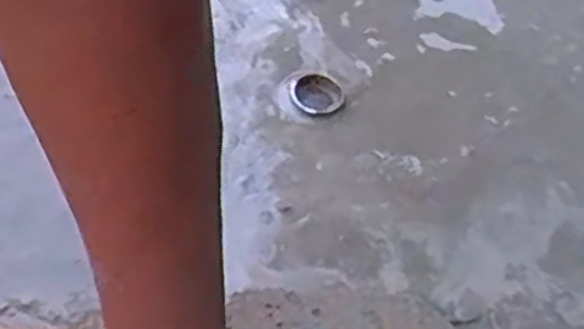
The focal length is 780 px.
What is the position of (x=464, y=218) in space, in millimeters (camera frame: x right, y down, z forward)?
(119, 38, 572)

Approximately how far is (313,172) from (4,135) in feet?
0.76

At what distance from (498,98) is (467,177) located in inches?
3.76

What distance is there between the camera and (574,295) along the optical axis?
0.56m

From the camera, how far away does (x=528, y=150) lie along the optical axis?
61.9cm

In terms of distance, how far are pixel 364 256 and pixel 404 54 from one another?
19.8cm

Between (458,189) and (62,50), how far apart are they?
38.3cm

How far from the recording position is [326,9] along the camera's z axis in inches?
26.89

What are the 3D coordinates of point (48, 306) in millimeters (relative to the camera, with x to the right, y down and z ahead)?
(-157, 91, 484)

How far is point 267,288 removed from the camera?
1.655ft

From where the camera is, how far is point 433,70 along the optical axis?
658 millimetres

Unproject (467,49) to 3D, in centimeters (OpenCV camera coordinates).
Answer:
(14.5, -9.7, 67.6)

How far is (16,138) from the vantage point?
557 millimetres

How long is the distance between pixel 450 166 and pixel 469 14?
0.580ft

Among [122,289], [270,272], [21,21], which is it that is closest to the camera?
[21,21]

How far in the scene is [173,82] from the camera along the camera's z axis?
284 millimetres

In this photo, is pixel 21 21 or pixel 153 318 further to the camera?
pixel 153 318

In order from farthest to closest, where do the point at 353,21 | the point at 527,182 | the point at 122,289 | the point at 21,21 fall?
the point at 353,21
the point at 527,182
the point at 122,289
the point at 21,21

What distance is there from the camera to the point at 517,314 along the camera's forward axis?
542 mm

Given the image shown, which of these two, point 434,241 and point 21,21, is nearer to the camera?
point 21,21

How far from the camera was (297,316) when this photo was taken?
495 millimetres

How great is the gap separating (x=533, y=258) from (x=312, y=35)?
0.25 meters
